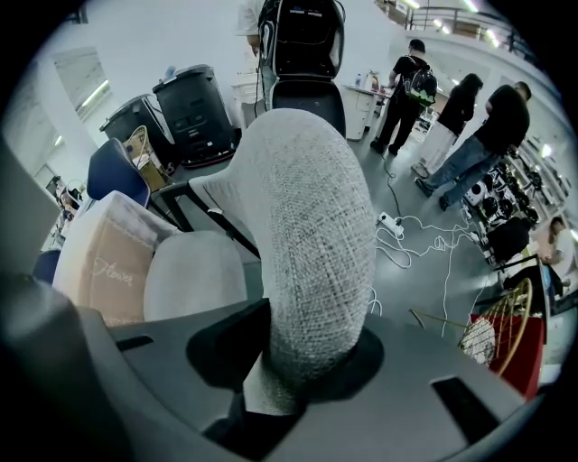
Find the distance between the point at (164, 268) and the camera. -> Estimated at 0.383 metres.
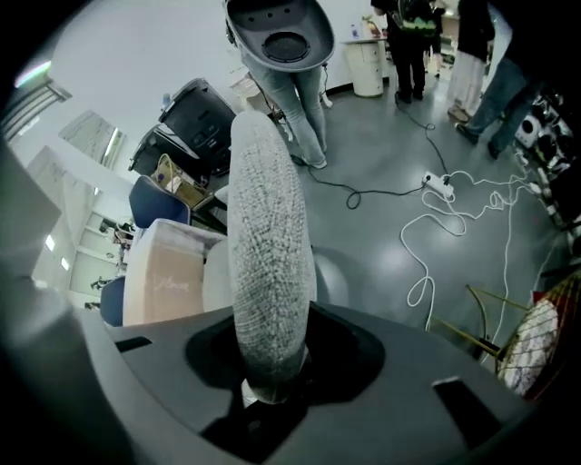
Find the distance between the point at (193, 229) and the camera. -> Estimated at 0.638 metres.
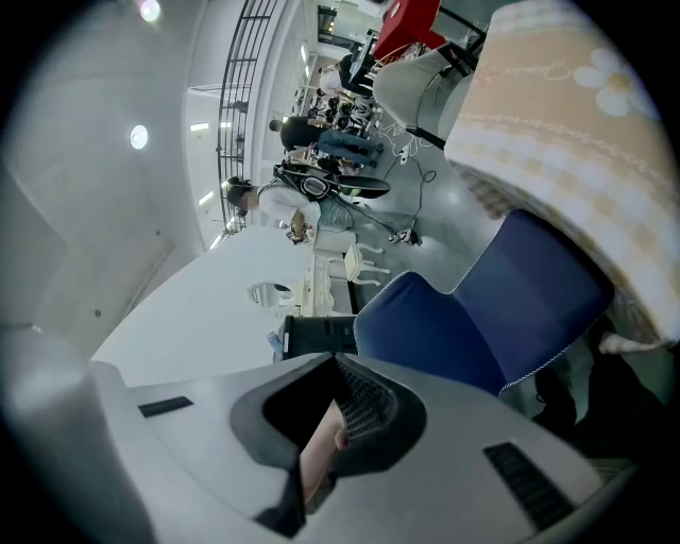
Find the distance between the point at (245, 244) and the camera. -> Estimated at 2.639 metres.
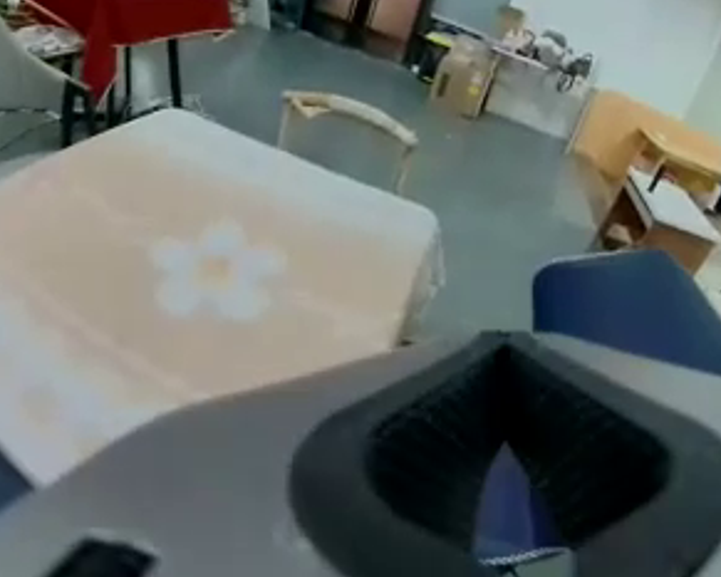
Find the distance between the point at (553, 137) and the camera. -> Estimated at 3.401 metres.
